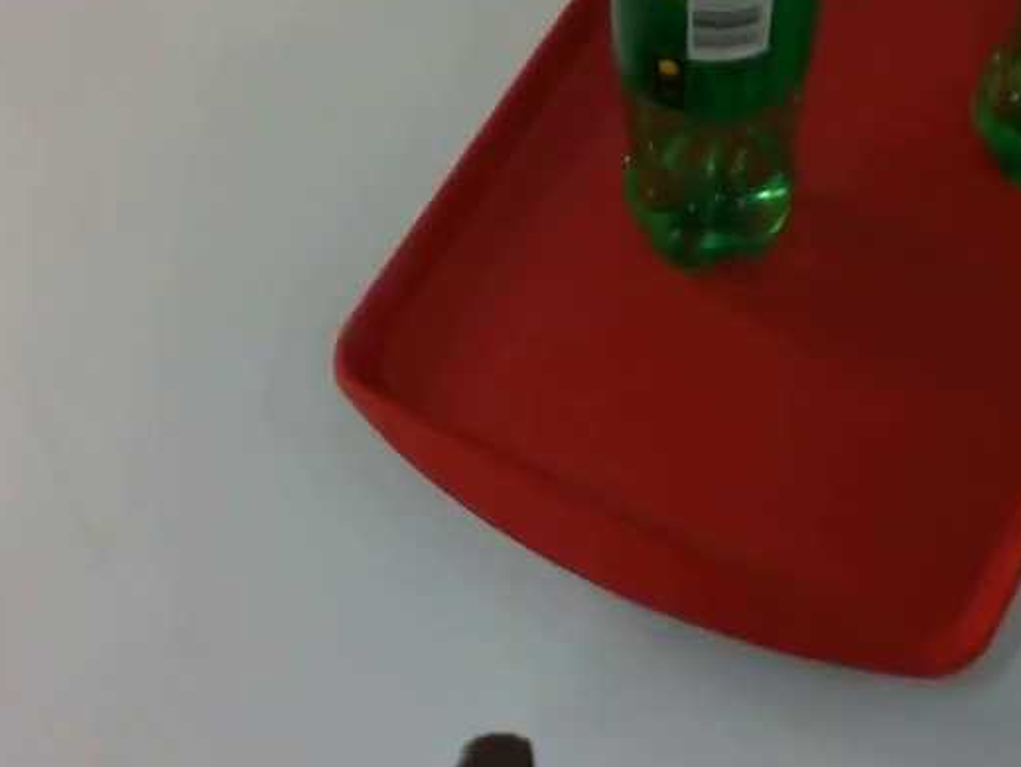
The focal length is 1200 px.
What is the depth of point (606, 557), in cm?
41.1
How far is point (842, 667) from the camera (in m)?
0.40
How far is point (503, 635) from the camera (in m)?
0.42
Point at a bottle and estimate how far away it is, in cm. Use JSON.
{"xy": [712, 54], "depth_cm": 34.8}
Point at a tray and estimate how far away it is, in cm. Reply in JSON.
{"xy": [809, 452], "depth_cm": 42.9}
